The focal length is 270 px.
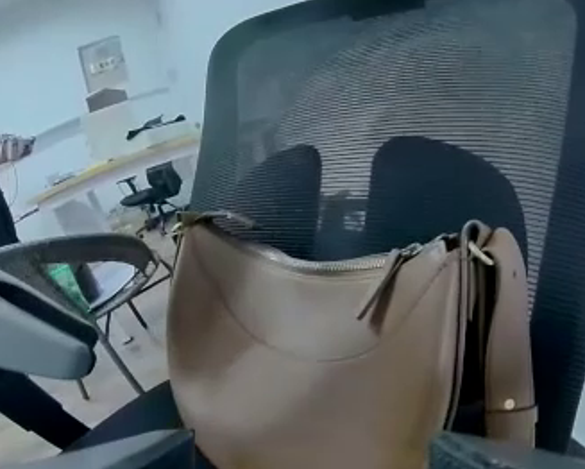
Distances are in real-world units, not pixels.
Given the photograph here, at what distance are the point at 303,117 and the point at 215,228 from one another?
152 mm

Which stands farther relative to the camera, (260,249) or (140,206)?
(140,206)

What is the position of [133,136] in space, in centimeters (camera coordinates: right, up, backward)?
(-61.3, 40.2, -99.6)

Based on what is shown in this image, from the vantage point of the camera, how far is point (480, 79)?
20.0cm

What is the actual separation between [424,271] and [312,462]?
0.491 ft

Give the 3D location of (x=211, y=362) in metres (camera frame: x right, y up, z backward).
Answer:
(-0.072, -0.108, -0.211)

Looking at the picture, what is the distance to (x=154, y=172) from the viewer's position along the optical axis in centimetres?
264.0

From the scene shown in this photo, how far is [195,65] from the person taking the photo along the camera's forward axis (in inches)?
81.88

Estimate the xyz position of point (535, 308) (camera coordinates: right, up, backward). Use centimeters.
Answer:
(17.1, -4.2, -14.3)

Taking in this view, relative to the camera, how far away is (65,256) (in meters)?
0.56

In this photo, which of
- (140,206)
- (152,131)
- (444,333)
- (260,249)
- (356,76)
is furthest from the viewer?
(140,206)

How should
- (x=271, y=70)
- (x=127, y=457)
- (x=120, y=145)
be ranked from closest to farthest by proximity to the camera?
(x=127, y=457) < (x=271, y=70) < (x=120, y=145)

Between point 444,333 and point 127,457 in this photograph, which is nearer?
point 127,457

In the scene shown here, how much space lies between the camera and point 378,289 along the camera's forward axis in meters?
0.16

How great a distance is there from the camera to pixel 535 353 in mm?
135

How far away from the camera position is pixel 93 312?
0.69 m

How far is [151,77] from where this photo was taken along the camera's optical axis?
2768 millimetres

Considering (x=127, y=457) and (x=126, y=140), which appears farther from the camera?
(x=126, y=140)

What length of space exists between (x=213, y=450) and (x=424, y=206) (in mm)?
282

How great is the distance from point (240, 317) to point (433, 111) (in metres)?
0.24

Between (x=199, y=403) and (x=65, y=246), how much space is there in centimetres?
59.0

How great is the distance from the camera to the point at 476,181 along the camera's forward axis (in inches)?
7.29

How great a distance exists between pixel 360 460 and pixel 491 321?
0.387 ft
